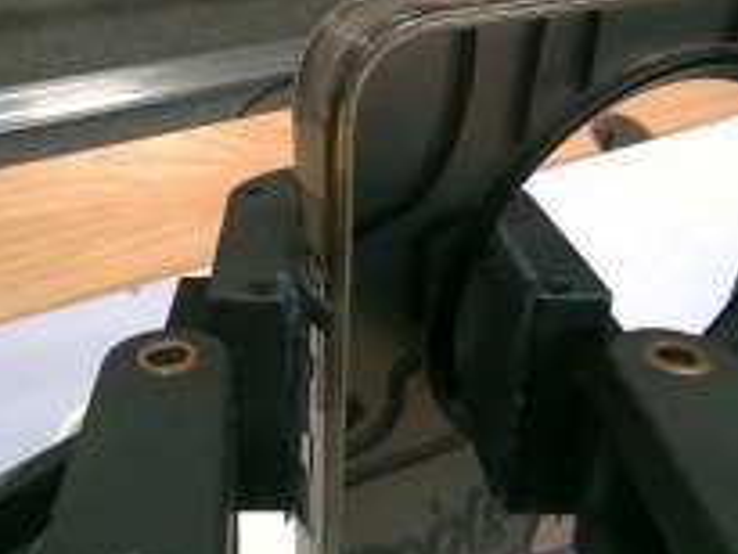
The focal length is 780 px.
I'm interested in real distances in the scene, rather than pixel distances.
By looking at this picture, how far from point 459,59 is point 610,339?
0.032 m

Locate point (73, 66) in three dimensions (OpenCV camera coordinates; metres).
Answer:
(-0.527, -0.375, 1.330)

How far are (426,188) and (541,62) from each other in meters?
0.017

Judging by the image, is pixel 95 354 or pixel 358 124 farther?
pixel 95 354

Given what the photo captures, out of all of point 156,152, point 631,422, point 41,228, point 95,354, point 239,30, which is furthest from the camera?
point 239,30

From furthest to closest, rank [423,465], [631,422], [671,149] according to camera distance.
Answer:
[671,149], [423,465], [631,422]

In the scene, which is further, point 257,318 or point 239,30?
point 239,30

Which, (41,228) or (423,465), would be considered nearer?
(423,465)

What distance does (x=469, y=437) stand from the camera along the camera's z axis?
0.333ft

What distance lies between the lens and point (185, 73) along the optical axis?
137.5 cm

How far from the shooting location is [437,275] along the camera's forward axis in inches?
3.50

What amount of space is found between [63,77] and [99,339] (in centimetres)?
112.1

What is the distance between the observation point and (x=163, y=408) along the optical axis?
0.066 metres

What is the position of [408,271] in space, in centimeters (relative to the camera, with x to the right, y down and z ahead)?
(0.4, -0.1, 8.7)

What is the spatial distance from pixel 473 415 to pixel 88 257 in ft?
1.074

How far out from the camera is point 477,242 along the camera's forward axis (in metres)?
0.089

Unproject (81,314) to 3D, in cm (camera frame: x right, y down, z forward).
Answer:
(-13.0, 1.7, 34.3)

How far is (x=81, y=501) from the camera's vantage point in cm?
5.5

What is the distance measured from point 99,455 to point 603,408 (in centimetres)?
4.6

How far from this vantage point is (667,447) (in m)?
0.065

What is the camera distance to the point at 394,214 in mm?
83

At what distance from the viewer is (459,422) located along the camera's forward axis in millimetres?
100

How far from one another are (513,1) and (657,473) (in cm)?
4.5
